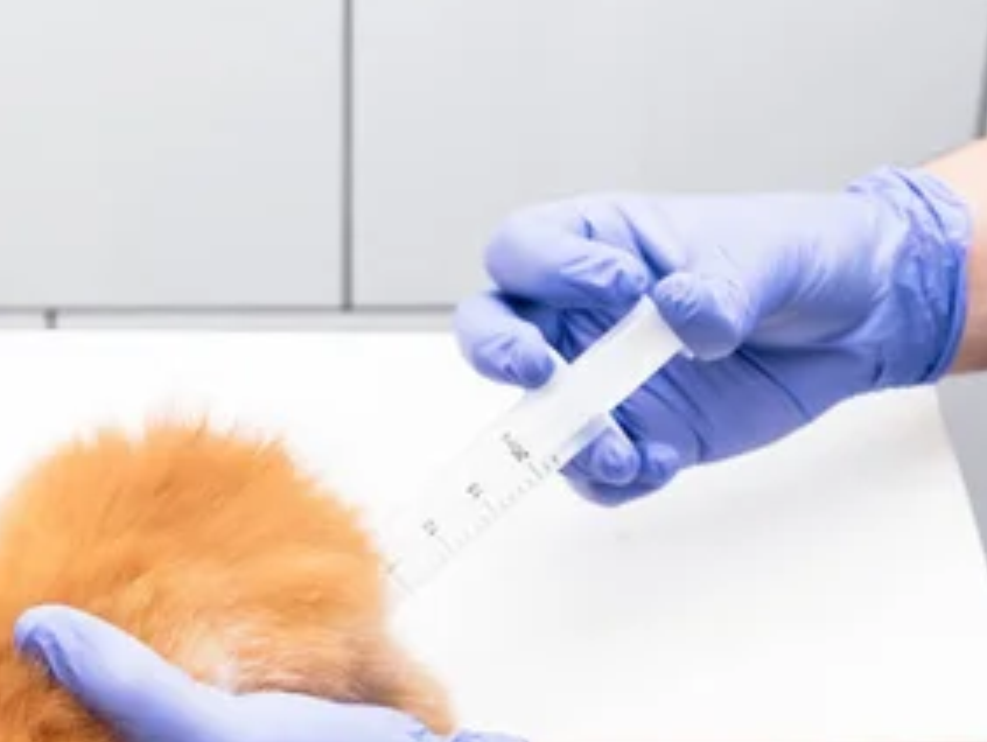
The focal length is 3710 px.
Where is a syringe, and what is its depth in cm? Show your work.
Location: (523, 449)
Opposite edges: (390, 572), (663, 320)
Size in the image = √((663 − 390)² + (572 − 320)²) = 372 px
Real size ≈ 12.5 cm
Distance from the camera = focal length × real size ÷ size in the image = 3710 × 12.5 ÷ 372 = 124.7 cm
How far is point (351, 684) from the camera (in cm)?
117.2
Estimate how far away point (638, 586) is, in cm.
125.1
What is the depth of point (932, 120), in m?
1.74
